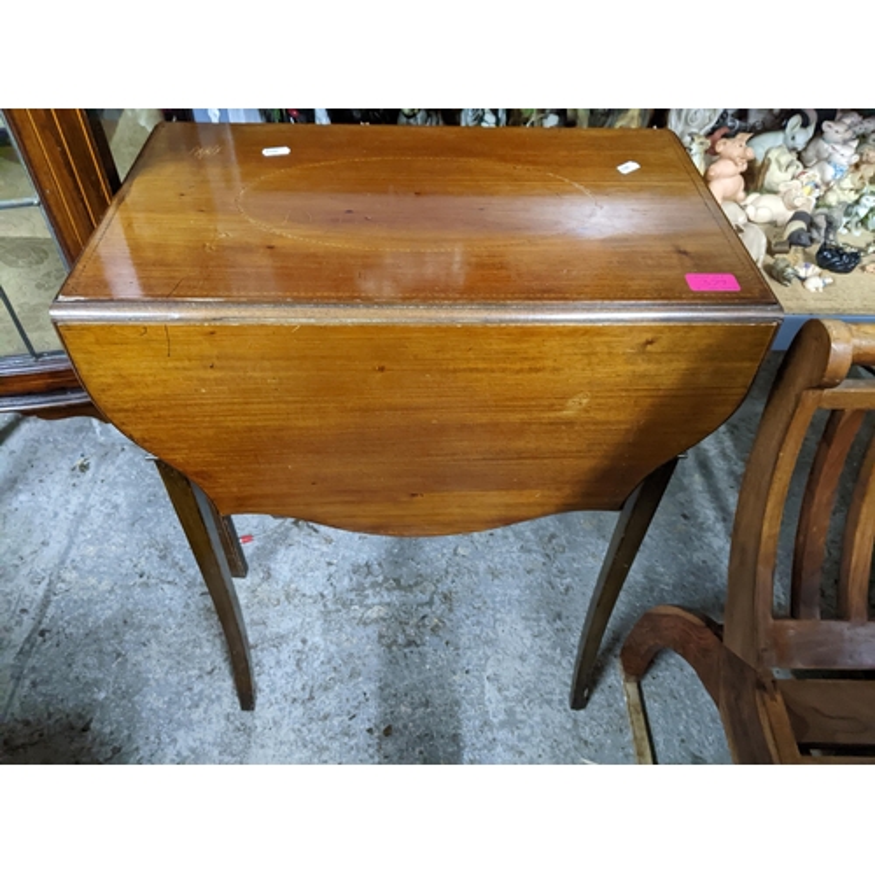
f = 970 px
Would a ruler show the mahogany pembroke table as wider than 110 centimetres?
no

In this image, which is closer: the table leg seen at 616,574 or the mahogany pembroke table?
The mahogany pembroke table is nearer the lens.

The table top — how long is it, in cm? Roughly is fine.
Estimated 53 centimetres.

